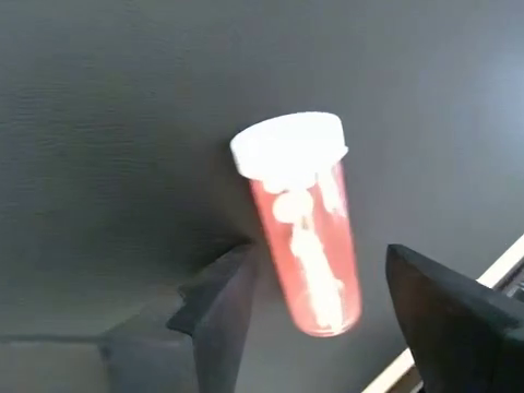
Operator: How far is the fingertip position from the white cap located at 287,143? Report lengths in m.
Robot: ~0.040 metres
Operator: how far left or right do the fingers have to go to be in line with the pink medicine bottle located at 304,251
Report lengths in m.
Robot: 0.004 metres to the left
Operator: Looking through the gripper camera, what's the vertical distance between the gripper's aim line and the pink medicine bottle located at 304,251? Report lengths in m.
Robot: 0.009 metres up
